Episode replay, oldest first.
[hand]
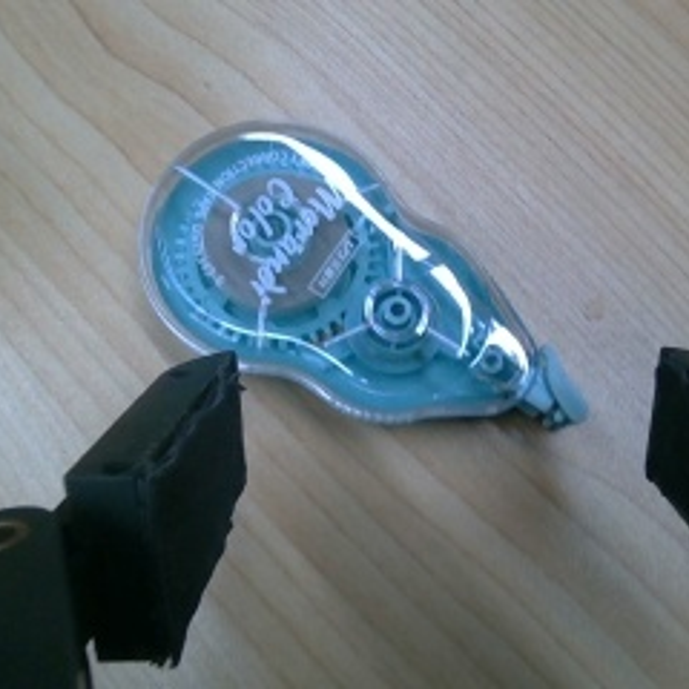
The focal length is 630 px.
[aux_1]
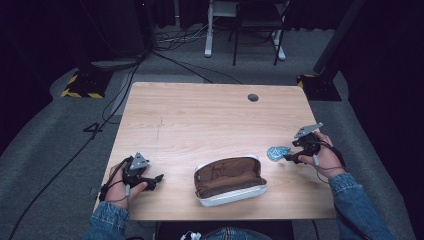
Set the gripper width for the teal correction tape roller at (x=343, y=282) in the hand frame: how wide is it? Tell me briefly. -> Looks like 1.6 inches.
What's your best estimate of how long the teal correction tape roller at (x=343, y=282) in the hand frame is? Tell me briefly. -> 3.0 inches end to end.
